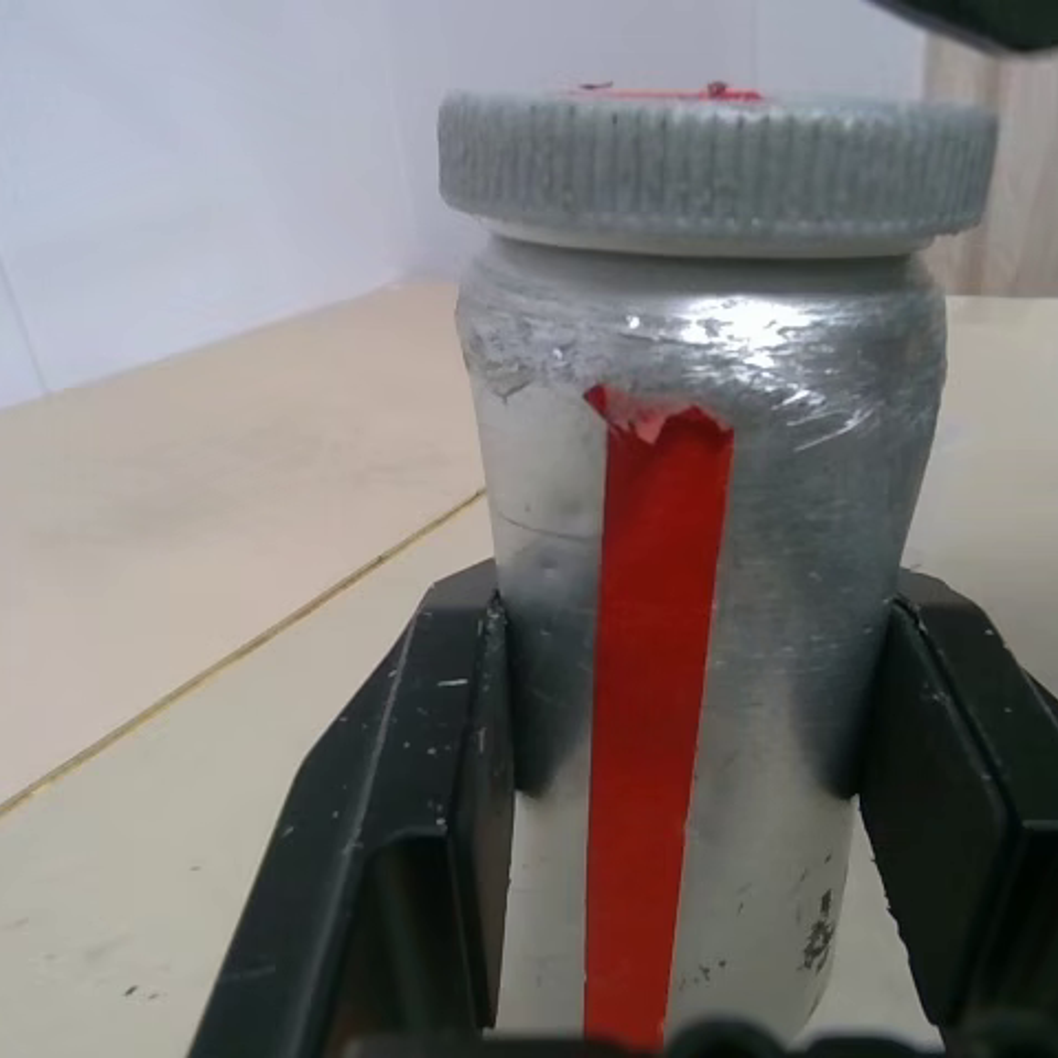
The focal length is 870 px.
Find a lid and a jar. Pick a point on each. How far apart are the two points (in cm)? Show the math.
Lid: pixel (719, 157), depth: about 5.8 cm
Jar: pixel (704, 662), depth: about 6.9 cm
Offset in the image plane: about 3.5 cm
Depth offset = 6.9 - 5.8 = 1.1 cm
Distance = sqrt(offset in the image plane^2 + depth offset^2) = sqrt(3.5^2 + 1.1^2) = 3.7 cm
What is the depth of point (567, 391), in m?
0.065
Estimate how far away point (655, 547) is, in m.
0.066
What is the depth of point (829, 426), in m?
0.065
